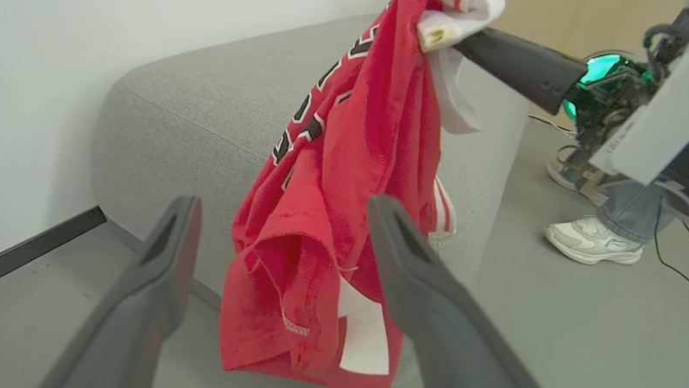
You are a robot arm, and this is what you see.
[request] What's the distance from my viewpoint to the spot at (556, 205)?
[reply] Estimated at 133.2 centimeters.
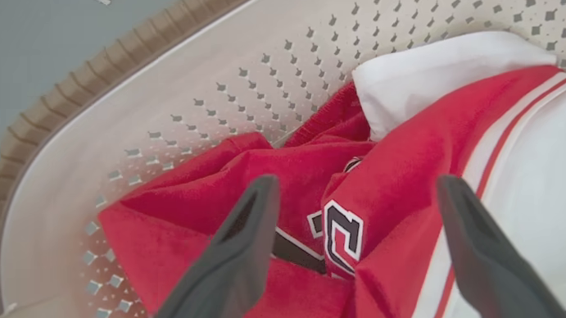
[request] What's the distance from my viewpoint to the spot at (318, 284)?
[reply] Estimated at 18.2 centimeters.
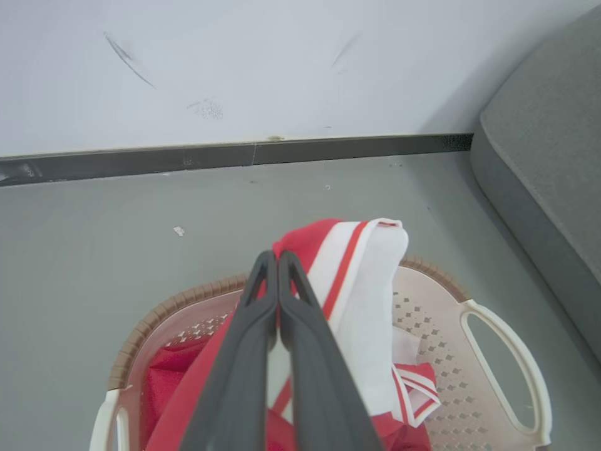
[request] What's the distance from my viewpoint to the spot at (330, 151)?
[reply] Estimated at 53.5 centimeters.
